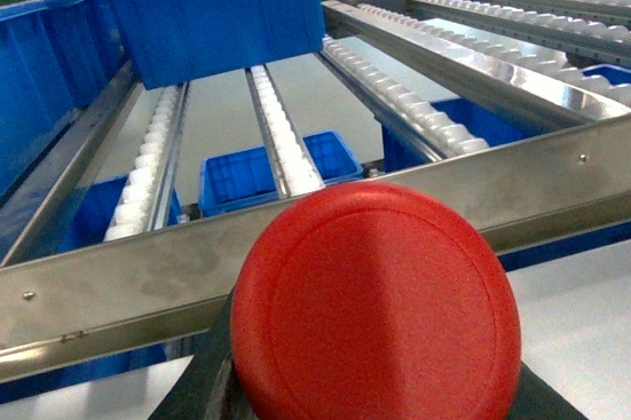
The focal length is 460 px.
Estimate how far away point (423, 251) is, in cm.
6.5
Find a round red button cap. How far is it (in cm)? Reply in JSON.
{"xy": [375, 317], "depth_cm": 6.2}
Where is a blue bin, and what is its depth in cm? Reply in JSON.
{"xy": [225, 175], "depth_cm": 137.0}
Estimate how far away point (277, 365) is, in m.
0.06
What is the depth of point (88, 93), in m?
0.75
